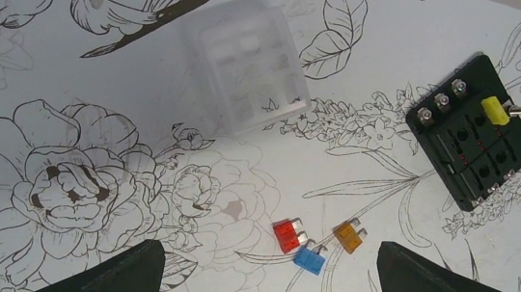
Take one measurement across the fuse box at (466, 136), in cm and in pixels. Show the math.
True size: about 6.8 cm
Opposite edges: (430, 159), (516, 106)
Size in the image = sqrt((516 - 430)^2 + (159 - 106)^2) = 101 px
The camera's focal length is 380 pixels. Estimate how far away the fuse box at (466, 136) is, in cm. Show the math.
Depth = focal length * true size / size in the image = 380 * 6.8 / 101 = 25.6 cm
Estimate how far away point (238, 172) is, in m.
0.234
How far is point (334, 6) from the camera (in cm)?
22.8
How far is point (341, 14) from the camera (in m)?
0.230
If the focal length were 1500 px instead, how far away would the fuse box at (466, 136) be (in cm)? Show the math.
Depth = focal length * true size / size in the image = 1500 * 6.8 / 101 = 101.0 cm
